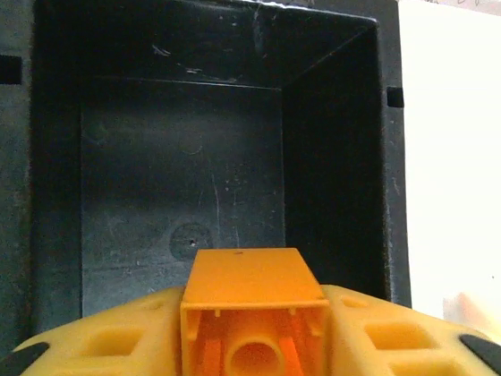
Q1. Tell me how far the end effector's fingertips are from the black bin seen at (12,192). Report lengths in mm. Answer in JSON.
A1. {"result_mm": 65}

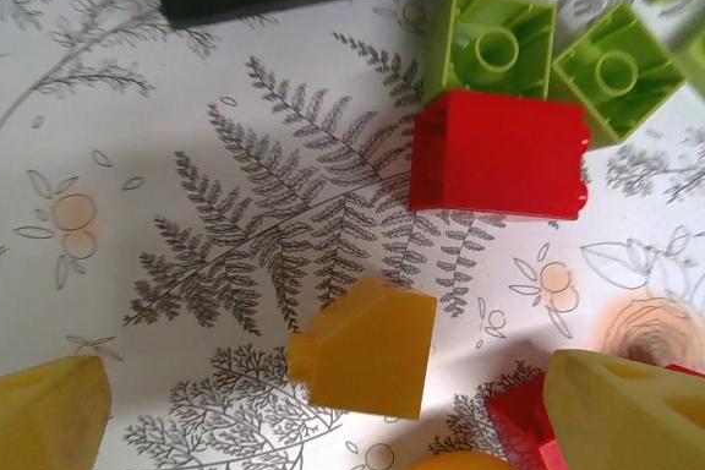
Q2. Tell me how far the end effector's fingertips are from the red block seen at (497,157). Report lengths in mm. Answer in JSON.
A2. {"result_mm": 72}

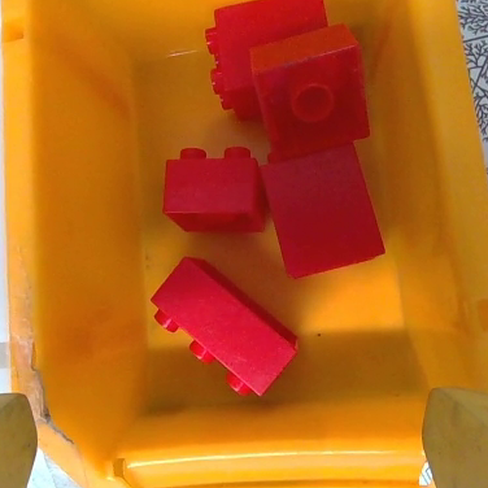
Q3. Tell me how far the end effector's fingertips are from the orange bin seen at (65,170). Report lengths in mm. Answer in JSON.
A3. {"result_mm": 90}

